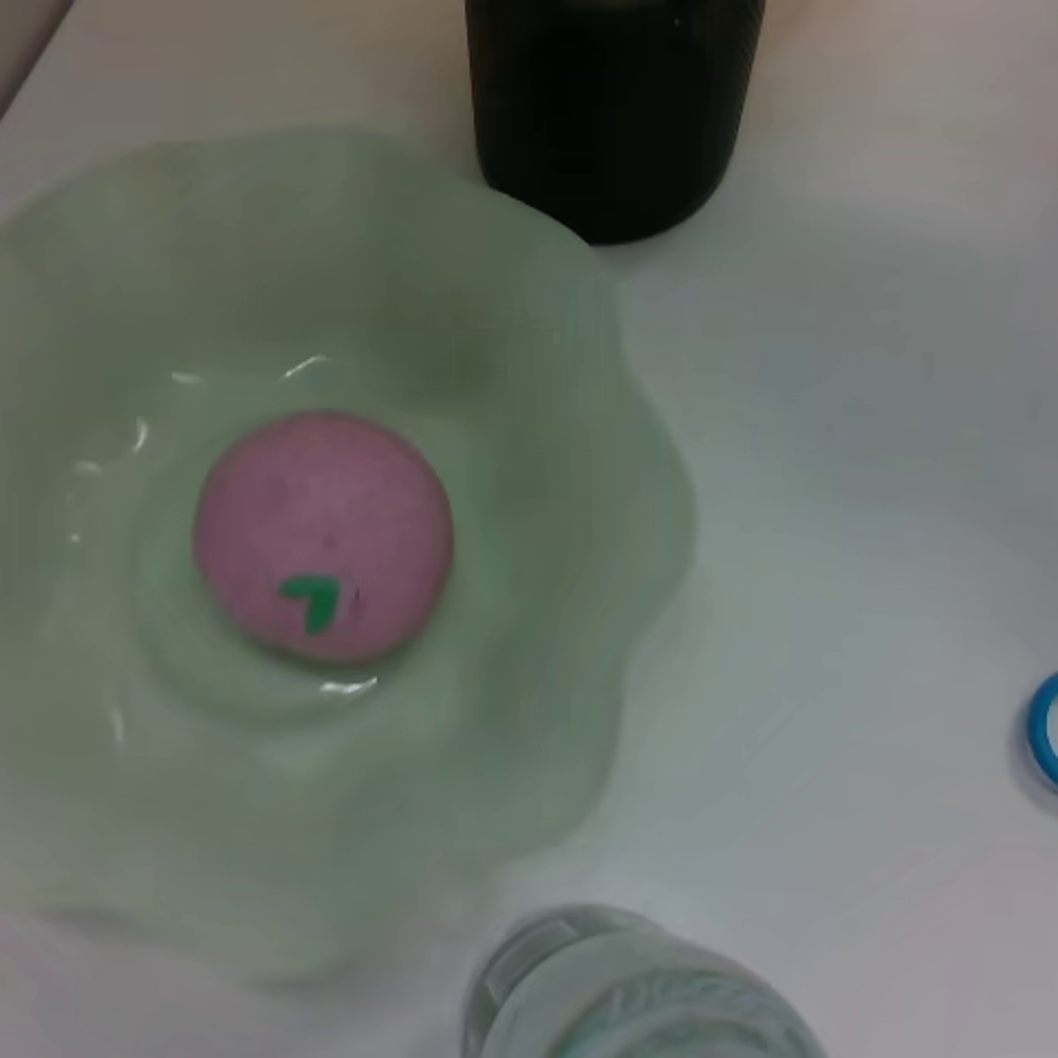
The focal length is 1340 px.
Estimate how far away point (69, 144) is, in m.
0.44
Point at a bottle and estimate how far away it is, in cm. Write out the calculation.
Pixel: (607, 100)
Opposite edges: (474, 122), (739, 122)
Span in pixels = 739 - 474 = 265 px
Actual span: about 7.6 cm
Depth = focal length * actual span / span in pixels = 1340 * 7.6 / 265 = 38.4 cm
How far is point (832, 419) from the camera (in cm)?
38.6
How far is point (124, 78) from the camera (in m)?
0.45
